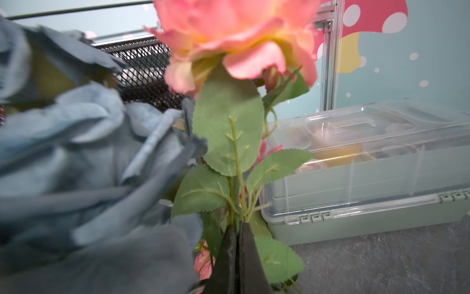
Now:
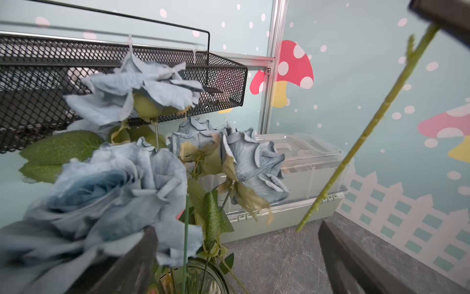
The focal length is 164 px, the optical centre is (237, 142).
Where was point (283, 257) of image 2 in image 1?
[372, 275]
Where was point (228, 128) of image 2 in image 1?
moved
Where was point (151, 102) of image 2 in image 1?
moved
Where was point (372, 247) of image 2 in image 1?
out of view
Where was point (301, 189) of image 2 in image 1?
[399, 183]
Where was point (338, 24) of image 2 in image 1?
out of view
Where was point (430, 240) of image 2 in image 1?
out of view
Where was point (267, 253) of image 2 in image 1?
[346, 267]
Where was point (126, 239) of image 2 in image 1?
moved
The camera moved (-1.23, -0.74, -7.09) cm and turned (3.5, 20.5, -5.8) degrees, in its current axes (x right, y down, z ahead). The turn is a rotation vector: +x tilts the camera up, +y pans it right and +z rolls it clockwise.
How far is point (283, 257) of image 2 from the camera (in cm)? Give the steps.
In image 1: (372, 275)
Lens distortion: small, but non-square pixels can throw off triangulation
Estimated depth ≈ 41.9 cm
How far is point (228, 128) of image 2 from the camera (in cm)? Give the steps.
In image 1: it moved, so can't triangulate
Estimated depth ≈ 15.6 cm
